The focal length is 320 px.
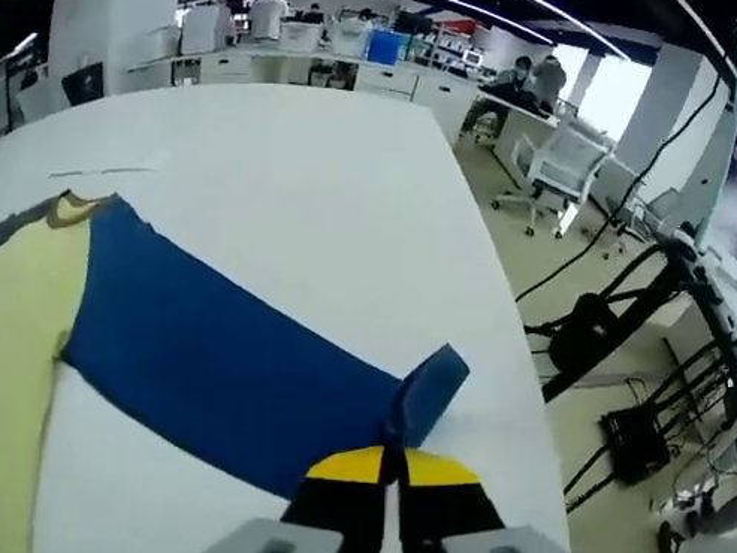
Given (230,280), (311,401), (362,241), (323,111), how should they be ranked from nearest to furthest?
(311,401) < (230,280) < (362,241) < (323,111)

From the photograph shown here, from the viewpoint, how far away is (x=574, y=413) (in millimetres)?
988

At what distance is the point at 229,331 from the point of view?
20.0cm

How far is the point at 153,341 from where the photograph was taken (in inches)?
7.09

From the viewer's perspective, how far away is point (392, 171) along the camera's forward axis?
1.409 feet

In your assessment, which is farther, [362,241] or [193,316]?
[362,241]

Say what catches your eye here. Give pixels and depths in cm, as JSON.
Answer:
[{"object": "blue sleeve", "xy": [227, 362], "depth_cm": 18.3}]

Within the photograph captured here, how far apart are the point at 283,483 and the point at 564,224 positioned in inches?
104.86

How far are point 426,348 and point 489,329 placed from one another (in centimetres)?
6.5

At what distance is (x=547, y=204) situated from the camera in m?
2.066

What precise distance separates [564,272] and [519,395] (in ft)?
6.205

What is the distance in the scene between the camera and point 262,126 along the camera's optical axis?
49.2 centimetres

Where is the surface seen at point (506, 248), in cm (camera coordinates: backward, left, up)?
(-174.0, -81.2, 17.4)

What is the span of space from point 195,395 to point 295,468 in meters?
0.076

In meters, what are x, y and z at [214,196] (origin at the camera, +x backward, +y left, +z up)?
(-0.316, 0.172, 0.092)

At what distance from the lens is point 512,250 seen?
1744 millimetres

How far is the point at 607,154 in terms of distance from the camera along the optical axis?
152.2 centimetres

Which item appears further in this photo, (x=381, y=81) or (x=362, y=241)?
(x=381, y=81)
